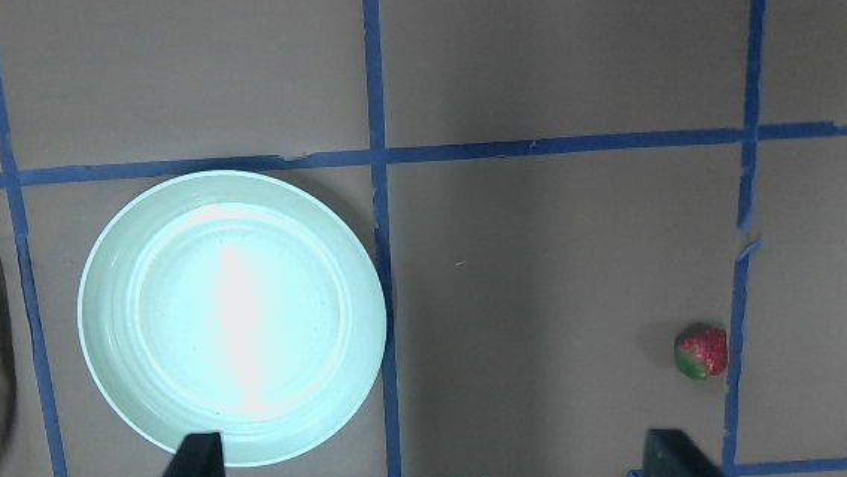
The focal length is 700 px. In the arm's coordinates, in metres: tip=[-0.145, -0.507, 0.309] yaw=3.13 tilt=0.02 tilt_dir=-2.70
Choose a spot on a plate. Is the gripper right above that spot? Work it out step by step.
Plate: pixel (231, 316)
Going straight down, the gripper lands at: (400, 248)
Gap right in the image ~ -0.112 m
Gap up in the image ~ -0.044 m
Image right, in the arm's axes = (cos(yaw), sin(yaw)) = (cos(3.13), sin(3.13)) = (-1.000, 0.012)
Image up, in the arm's axes = (-sin(yaw), cos(yaw)) = (-0.012, -1.000)
Move = gap right * image right + gap up * image up = -0.112 * (-1.000, 0.012) + (-0.044) * (-0.012, -1.000) = (0.113, 0.043) m
Goal = tip + move = (-0.145, -0.507) + (0.113, 0.043) = (-0.032, -0.464) m
Length of the move = sqrt(0.113**2 + 0.043**2) = 0.121 m
Lined up (within 0.02 m)? 0.121 >= 0.02, so no
